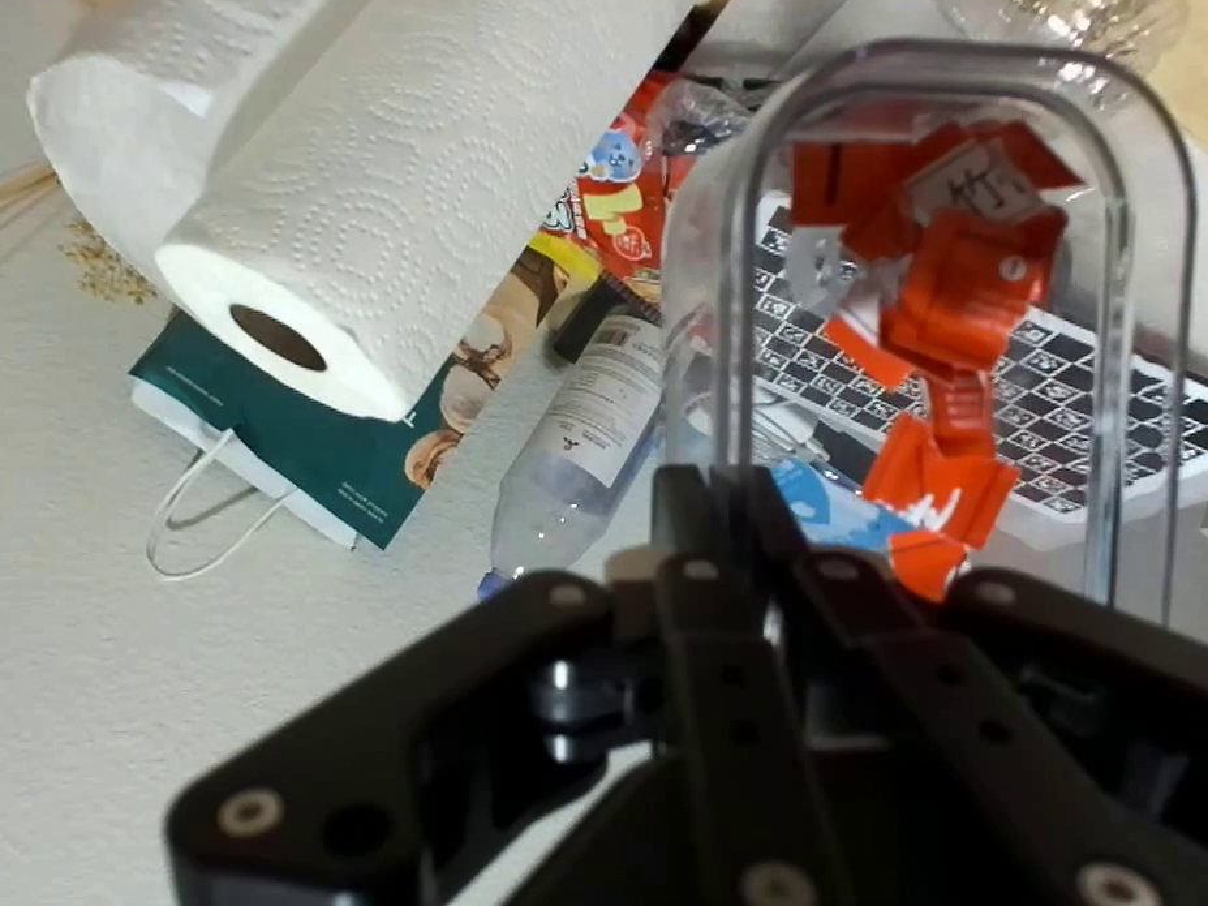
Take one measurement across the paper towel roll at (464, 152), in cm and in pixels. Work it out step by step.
Actual span ≈ 10.5 cm
Endpoints: (325, 55), (546, 209)
Span in the image = sqrt((546 - 325)^2 + (209 - 55)^2) = 269 px
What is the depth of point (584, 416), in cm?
65.9
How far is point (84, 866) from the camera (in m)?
0.672
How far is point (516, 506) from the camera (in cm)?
65.2
